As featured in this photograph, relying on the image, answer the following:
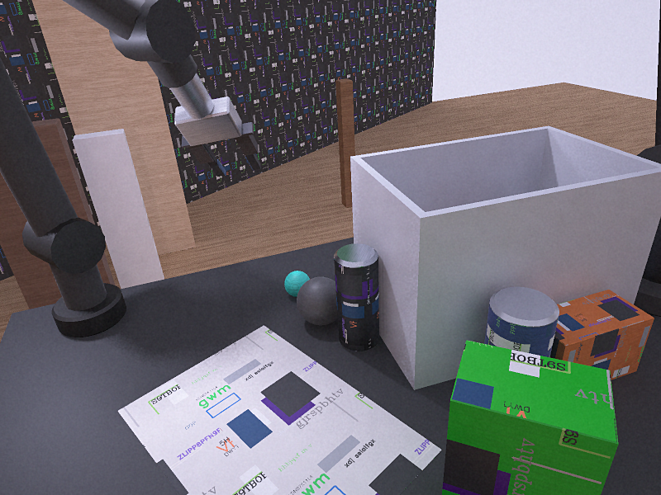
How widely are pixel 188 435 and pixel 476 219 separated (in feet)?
1.233

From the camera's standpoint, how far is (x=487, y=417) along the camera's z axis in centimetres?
31.1

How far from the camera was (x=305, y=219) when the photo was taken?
2863mm

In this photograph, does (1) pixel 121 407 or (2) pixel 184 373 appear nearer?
(1) pixel 121 407

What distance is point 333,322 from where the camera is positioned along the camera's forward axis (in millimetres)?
665

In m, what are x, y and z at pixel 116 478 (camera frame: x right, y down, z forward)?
(-0.211, 0.229, 0.468)

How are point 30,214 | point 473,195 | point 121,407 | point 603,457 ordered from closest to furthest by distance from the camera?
point 603,457 → point 121,407 → point 30,214 → point 473,195

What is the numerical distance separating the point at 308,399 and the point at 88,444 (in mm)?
239

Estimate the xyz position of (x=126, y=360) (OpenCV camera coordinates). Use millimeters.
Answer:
(-268, 149, 620)

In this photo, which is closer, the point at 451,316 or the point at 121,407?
the point at 451,316

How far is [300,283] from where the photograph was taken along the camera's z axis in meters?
0.701

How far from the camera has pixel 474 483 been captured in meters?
0.346

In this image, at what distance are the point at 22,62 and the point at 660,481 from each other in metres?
2.757

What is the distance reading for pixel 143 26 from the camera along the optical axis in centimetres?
55.4

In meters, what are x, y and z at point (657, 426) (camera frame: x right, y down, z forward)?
(0.334, 0.184, 0.484)

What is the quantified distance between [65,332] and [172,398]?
0.223 metres

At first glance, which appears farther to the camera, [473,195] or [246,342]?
[473,195]

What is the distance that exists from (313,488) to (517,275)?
0.988ft

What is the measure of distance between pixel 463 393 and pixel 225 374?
1.148ft

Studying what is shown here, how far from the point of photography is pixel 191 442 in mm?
500

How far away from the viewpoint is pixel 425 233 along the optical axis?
450 millimetres

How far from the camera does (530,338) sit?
1.506ft

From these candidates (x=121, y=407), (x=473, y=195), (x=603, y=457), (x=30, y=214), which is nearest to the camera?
(x=603, y=457)
